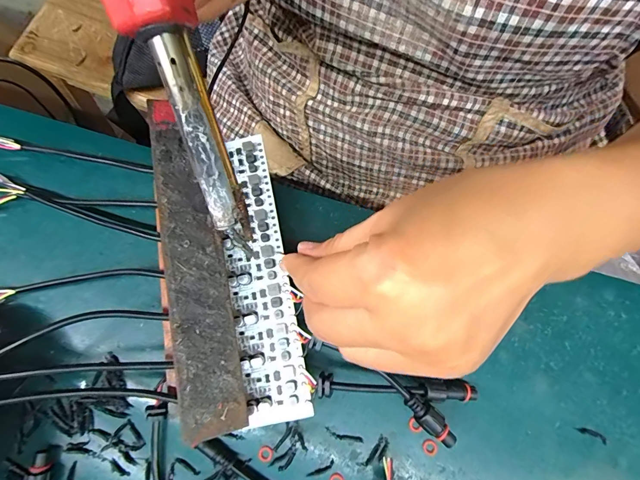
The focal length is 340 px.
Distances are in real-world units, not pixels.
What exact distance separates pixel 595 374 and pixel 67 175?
0.376m

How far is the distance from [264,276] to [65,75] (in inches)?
21.63

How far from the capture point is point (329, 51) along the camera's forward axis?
9.99 inches

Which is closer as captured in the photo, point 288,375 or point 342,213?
point 288,375

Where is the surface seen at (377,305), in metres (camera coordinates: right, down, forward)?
(0.021, 0.024, 0.124)

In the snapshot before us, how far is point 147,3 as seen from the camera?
4.92 inches

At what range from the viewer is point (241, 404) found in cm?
17.5

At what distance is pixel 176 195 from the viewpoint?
193 millimetres

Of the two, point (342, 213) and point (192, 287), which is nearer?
point (192, 287)

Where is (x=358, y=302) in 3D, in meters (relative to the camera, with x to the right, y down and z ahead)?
(0.015, 0.024, 0.131)

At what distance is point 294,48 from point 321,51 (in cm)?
3.4

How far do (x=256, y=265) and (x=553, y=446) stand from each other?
0.208m

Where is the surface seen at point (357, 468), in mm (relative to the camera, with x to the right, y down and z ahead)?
(22, 135, 201)

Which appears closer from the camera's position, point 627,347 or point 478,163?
point 627,347

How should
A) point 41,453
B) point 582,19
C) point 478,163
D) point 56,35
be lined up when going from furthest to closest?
1. point 56,35
2. point 478,163
3. point 41,453
4. point 582,19

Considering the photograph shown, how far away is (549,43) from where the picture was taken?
183 mm

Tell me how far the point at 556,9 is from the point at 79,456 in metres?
0.356

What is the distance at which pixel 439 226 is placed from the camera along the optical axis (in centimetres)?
12.5

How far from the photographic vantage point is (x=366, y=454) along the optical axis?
20.3 centimetres

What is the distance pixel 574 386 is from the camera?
20.8 centimetres

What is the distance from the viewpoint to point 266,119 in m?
0.347

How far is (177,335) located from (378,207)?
0.221 meters

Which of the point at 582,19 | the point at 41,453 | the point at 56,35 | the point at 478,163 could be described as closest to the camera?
the point at 582,19
